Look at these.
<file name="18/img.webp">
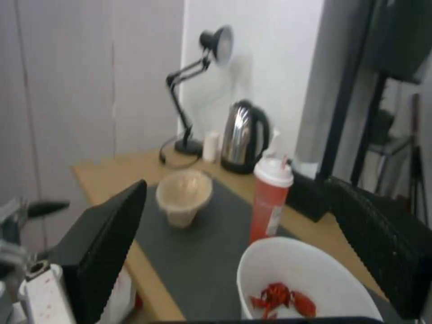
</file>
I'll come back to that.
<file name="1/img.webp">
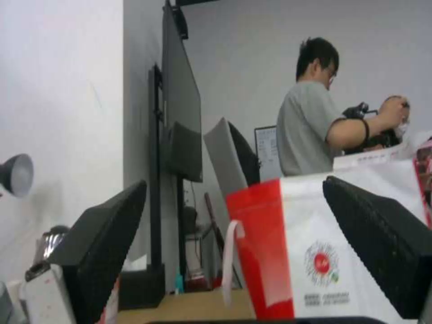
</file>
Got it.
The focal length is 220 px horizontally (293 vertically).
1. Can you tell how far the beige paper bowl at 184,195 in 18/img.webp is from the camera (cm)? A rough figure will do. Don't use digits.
seventy centimetres
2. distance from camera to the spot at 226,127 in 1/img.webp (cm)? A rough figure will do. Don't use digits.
one hundred eighty-five centimetres
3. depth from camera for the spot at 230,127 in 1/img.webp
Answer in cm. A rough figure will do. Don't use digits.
one hundred ninety-one centimetres
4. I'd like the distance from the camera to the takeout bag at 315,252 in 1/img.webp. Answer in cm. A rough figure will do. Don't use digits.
thirty-one centimetres
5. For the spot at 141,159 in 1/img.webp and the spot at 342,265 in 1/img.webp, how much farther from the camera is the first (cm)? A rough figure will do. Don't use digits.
eighty-four centimetres
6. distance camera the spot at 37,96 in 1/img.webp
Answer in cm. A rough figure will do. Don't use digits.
one hundred three centimetres
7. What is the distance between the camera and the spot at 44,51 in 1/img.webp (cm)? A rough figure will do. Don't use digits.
one hundred four centimetres
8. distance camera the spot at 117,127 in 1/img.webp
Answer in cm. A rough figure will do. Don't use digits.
ninety-nine centimetres
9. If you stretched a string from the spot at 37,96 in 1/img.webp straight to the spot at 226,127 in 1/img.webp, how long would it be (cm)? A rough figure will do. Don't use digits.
one hundred twenty-five centimetres
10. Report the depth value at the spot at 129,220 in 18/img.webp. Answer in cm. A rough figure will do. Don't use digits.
ten centimetres
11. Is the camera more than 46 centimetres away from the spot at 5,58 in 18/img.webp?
yes
